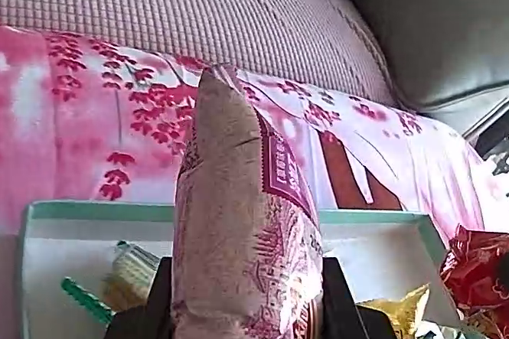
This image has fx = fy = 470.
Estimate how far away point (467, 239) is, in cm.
22.0
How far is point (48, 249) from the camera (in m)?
0.205
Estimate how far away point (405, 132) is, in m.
0.465
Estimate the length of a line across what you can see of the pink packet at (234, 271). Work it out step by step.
Real span ~ 3.2 cm
Edges: (172, 271), (322, 272)
Span in the image = sqrt((322 - 172)**2 + (272 - 271)**2) = 150 px
